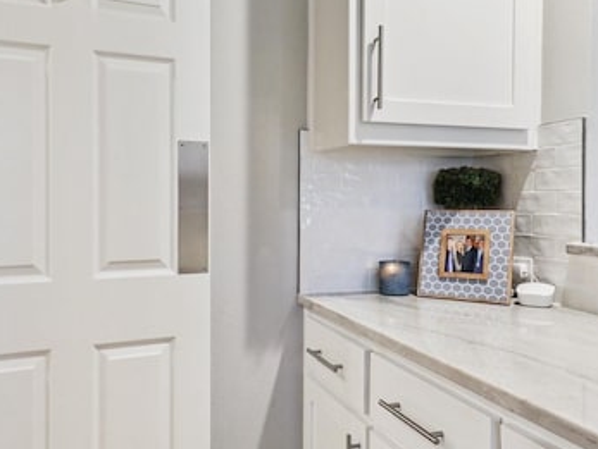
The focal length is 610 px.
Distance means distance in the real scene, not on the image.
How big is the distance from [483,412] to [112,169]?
1144mm

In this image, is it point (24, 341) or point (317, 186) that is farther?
point (317, 186)

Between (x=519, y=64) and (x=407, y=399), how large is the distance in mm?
1037

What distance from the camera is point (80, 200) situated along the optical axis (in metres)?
1.63

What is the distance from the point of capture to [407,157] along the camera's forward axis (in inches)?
78.8

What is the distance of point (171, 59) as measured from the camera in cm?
172

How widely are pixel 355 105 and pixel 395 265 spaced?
1.74 ft

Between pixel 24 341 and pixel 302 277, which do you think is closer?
pixel 24 341

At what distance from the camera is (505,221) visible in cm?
180

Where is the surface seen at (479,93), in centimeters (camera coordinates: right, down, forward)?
(51, -37, 172)

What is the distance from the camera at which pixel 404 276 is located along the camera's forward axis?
1877 mm

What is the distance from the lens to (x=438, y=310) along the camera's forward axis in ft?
5.40

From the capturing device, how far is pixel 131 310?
171 cm

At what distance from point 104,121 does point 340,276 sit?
0.86 m

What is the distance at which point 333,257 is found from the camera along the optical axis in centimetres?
195

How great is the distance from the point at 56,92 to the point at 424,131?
1.00 m

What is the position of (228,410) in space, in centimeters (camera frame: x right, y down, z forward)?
(-22, 58, 191)

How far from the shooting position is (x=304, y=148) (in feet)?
6.32

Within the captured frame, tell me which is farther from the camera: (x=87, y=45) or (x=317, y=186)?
(x=317, y=186)

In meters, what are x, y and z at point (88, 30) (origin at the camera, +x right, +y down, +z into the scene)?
(-0.57, -0.53, 1.62)

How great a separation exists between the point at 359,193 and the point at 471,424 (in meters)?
1.03
